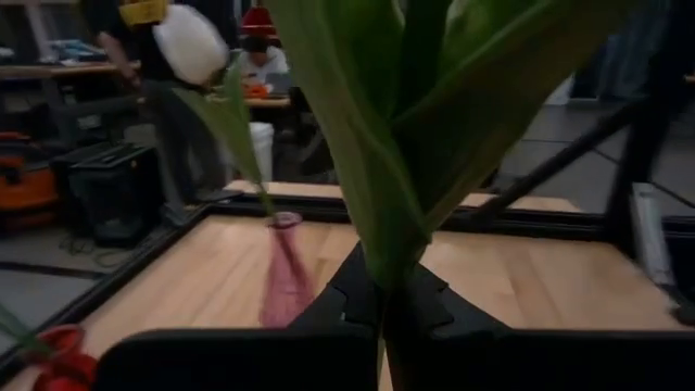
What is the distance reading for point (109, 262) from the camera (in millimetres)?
1966

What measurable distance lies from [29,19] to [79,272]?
2965 mm

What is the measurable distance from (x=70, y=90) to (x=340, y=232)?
368.3cm

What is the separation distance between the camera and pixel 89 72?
9.841 ft

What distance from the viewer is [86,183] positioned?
2006 mm

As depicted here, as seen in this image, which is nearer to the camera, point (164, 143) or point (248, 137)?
point (248, 137)

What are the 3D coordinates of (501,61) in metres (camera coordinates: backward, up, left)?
(-0.062, 0.024, -0.027)

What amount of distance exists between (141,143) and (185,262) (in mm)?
2251

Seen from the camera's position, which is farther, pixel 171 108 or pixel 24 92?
pixel 24 92

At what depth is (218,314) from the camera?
43.1cm

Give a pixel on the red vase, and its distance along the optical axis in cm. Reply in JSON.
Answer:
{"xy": [49, 364], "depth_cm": 24.5}

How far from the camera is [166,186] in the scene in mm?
2479

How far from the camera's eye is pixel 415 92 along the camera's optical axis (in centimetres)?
7.0

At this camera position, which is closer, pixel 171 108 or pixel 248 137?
pixel 248 137

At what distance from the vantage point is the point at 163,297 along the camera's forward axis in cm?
46.2

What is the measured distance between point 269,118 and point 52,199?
5.096 feet

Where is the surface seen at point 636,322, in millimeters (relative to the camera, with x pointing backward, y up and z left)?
(-415, -147, -343)

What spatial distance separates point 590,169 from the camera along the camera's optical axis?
3072mm
